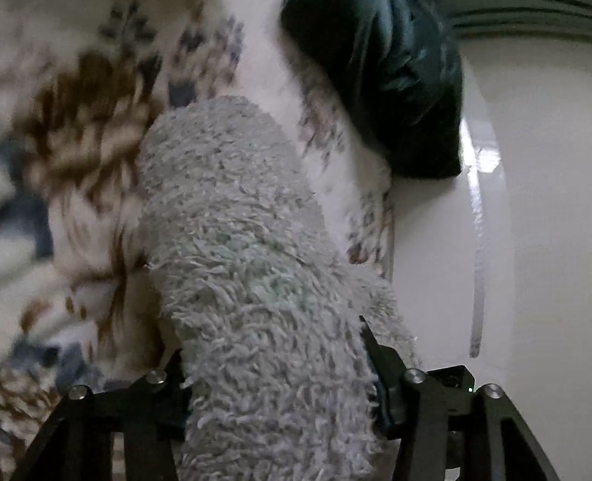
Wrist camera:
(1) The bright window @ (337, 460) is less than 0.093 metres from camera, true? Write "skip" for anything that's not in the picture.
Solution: skip
